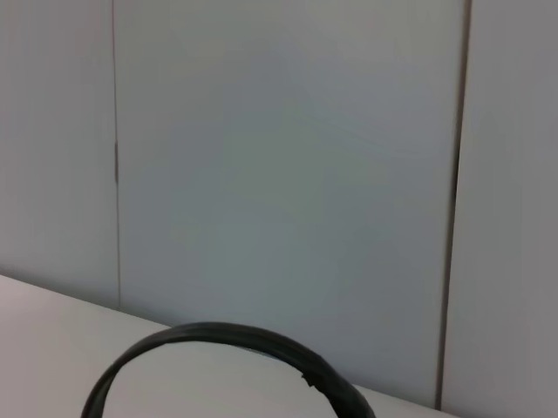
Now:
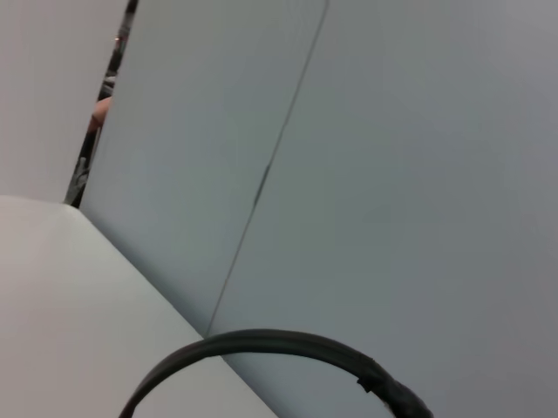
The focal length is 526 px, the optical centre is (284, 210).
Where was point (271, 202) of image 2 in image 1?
[131, 174]
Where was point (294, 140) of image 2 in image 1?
[128, 114]
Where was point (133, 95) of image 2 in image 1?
out of view
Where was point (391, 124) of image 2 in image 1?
[199, 70]
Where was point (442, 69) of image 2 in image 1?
[219, 13]
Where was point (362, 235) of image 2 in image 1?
[212, 167]
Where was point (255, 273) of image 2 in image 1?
[141, 239]
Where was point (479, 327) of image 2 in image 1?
[315, 195]
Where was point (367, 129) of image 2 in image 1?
[183, 81]
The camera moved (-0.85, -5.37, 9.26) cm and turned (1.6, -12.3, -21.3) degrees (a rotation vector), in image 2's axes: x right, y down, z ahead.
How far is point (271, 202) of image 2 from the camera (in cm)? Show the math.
Match in image 1: (131, 174)
Lens distortion: small
Without the rotation = (131, 174) rotated by (-1.6, 12.3, 21.3) degrees = (265, 159)
Shift in y = 159 − 202 = -43 px
Pixels from centre = 159 − 210 = -51 px
Depth = (focal length × move down − pixels from centre × move ahead) ÷ shift = (526 × (-5.37) − (-51) × 9.26) ÷ (-43) = (-2824.62 − (-472.26)) ÷ (-43) = -2352.36 ÷ (-43) = 54.7 cm
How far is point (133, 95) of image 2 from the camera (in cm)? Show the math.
Match in image 1: out of view, so can't triangulate
Estimated depth ≈ 77.2 cm
